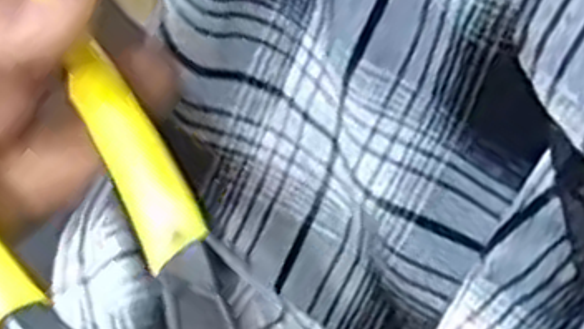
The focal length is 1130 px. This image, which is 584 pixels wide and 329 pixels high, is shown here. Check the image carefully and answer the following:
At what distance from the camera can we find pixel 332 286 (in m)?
0.297

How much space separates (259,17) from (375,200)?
51 millimetres

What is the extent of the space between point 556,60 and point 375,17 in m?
0.061

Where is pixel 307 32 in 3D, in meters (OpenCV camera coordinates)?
(0.003, -0.031, 0.268)

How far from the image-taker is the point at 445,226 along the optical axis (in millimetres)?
266

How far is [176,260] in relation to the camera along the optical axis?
0.205 metres

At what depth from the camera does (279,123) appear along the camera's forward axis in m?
0.285

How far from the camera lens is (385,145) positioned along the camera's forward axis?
0.261 meters

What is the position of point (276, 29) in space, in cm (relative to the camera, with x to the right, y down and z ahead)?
(-0.4, -3.2, 27.4)

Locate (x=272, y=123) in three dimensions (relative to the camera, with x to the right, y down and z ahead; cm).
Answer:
(-0.5, -1.0, 28.5)

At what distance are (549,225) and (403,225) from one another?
0.034m

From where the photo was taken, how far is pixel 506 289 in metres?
0.262

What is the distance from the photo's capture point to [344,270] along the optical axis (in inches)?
11.59

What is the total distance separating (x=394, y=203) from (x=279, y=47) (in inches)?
1.85

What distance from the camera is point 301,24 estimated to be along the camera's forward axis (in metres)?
0.269

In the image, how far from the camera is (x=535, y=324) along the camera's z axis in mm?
263

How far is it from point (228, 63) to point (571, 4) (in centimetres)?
10.8
